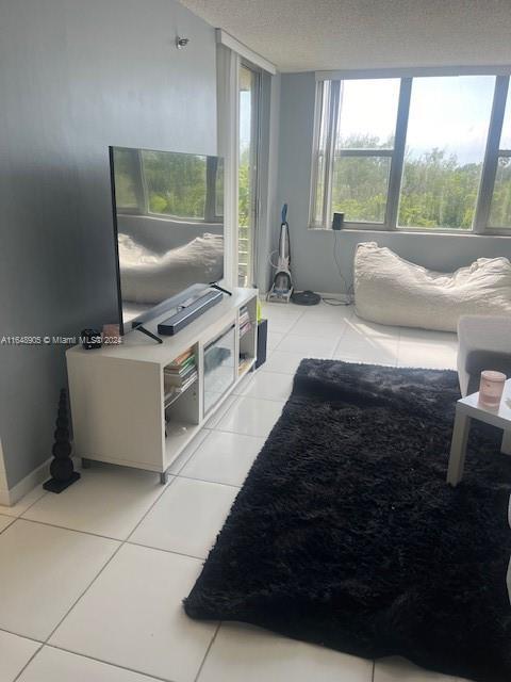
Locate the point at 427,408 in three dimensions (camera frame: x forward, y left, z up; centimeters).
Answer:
(278, -92, -36)

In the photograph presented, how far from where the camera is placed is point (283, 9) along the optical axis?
3010 mm

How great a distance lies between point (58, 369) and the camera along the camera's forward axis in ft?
7.16

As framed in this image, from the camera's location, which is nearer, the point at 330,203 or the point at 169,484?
the point at 169,484

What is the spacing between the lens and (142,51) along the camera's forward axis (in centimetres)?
254

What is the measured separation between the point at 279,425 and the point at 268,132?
10.6ft

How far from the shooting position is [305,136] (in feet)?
16.5

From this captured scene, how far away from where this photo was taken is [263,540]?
1.79m

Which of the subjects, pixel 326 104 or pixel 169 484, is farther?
pixel 326 104

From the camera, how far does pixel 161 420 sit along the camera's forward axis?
2.04m

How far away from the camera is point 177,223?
8.13 ft

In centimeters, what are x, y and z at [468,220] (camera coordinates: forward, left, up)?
(485, -199, 112)

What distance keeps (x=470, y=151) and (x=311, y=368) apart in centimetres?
279

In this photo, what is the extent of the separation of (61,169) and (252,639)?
1774 millimetres

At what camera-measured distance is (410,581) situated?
5.35ft

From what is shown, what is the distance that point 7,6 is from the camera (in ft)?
5.62

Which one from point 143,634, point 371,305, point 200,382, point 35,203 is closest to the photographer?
point 143,634

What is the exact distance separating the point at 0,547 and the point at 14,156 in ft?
4.39

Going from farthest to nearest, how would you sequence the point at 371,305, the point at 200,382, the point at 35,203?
1. the point at 371,305
2. the point at 200,382
3. the point at 35,203

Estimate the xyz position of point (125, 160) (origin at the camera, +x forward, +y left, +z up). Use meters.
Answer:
(2.00, 0.50, 0.69)

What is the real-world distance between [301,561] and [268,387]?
1.49 m

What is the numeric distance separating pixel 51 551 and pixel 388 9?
10.6 ft

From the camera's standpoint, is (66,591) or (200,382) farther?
(200,382)
